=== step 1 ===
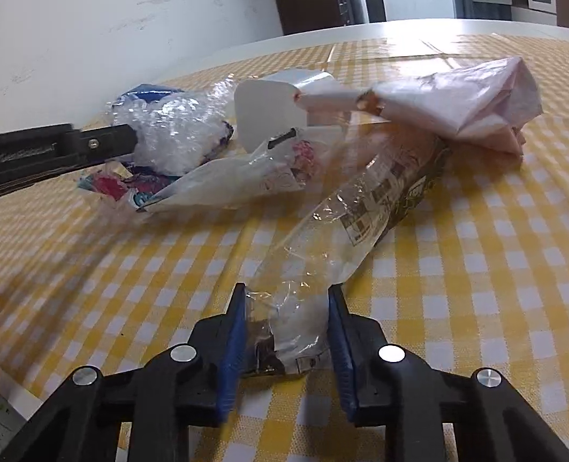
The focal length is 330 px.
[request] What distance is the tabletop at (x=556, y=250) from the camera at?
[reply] 11.8 cm.
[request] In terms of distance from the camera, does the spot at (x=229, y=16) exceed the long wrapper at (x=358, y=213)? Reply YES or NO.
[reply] YES.
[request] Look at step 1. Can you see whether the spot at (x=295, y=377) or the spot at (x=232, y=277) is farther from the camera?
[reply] The spot at (x=232, y=277).
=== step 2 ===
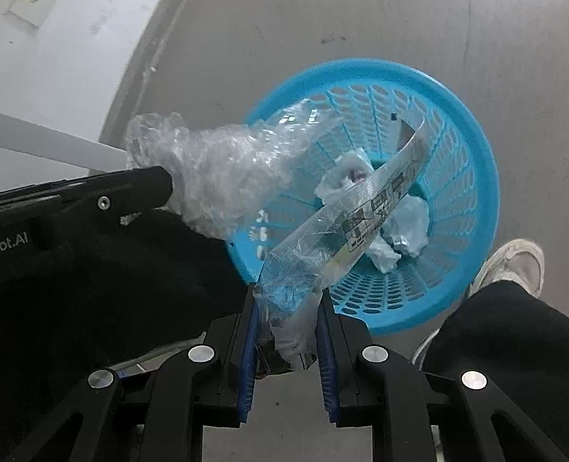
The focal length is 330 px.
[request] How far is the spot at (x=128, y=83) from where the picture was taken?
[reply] 67.3 cm.
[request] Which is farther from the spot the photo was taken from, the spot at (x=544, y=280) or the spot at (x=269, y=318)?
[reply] The spot at (x=544, y=280).
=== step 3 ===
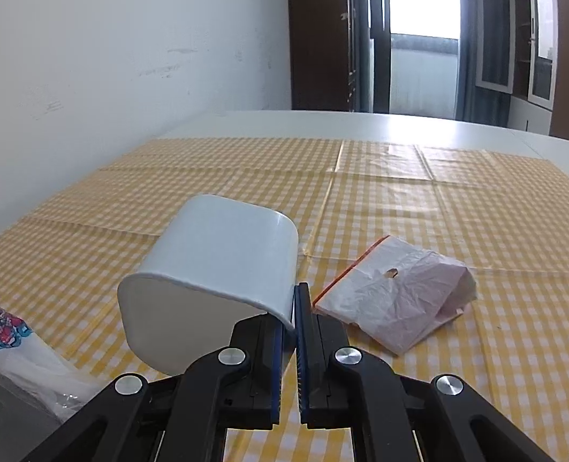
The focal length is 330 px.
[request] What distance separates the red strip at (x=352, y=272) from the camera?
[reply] 33.7 cm.
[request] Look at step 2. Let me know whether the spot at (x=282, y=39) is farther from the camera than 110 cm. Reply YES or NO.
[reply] NO.
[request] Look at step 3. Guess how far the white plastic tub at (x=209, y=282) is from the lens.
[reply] 10.5 cm.
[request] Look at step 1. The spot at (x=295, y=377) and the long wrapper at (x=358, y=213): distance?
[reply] 7.3 cm.
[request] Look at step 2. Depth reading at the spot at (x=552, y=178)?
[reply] 41.2 cm.
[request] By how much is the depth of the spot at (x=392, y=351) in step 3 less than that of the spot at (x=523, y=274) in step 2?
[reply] 10.3 cm.
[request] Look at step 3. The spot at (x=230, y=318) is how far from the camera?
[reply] 10.7 cm.
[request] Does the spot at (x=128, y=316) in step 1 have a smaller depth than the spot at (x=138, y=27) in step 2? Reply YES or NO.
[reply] YES.
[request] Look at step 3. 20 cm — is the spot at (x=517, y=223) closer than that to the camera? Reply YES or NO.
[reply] NO.
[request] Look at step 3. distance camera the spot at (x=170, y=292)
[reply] 10.6 cm.
